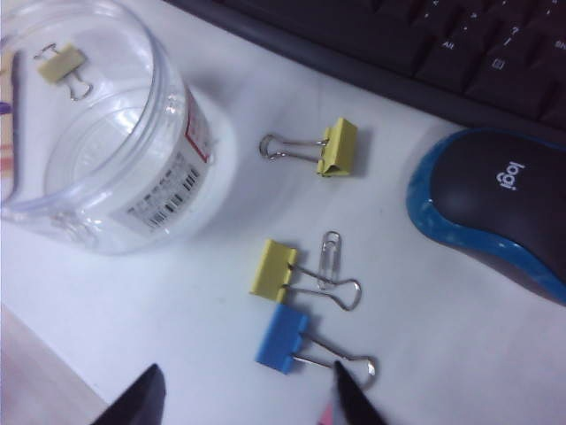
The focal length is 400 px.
Which of the blue clip and the mouse is the closer one to the gripper's fingertips? -> The blue clip.
Relative to the paperclip, is the mouse on the left or the right in the image? -> Right.
From the paperclip, is the blue clip down or up in the frame? -> Down.
